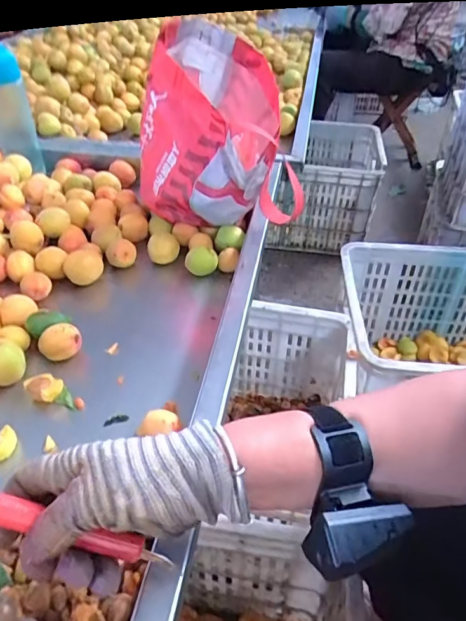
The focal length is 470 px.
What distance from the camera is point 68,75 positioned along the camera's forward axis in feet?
3.608

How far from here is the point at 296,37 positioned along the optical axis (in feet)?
5.217

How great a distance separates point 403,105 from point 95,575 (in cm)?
156.7

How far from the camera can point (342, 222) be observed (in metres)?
1.254

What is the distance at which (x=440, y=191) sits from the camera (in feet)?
3.431

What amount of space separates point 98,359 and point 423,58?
115.6 cm

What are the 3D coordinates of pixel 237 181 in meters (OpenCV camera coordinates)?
(0.005, -0.166, 0.603)

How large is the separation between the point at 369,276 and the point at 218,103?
46.3 cm

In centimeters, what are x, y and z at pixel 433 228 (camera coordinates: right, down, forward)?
(46.0, -18.7, 106.8)

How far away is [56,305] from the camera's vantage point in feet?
2.028

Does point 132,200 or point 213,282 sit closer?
point 213,282

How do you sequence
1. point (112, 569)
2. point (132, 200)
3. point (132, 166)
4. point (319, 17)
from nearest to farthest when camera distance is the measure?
1. point (112, 569)
2. point (132, 200)
3. point (132, 166)
4. point (319, 17)

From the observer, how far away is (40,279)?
23.71 inches

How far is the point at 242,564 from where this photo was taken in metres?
0.563

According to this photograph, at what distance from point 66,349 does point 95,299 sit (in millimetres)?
133

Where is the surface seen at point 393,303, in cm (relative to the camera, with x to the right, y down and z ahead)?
(34.9, -1.4, 101.2)

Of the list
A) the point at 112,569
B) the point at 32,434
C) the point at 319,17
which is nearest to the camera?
the point at 112,569

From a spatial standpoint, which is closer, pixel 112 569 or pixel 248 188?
pixel 112 569

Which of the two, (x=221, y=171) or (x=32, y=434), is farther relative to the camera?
(x=221, y=171)

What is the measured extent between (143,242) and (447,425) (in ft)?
1.683

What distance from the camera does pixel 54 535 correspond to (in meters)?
0.257

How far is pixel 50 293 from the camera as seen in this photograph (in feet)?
2.020

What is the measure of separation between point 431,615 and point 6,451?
42.2 centimetres
